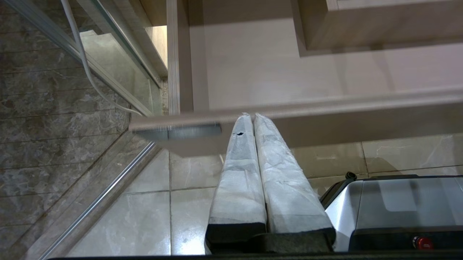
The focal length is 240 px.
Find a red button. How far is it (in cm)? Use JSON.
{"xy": [421, 242], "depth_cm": 43.1}
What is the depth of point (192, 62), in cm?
50.4
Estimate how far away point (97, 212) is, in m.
0.667
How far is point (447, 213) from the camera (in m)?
0.442
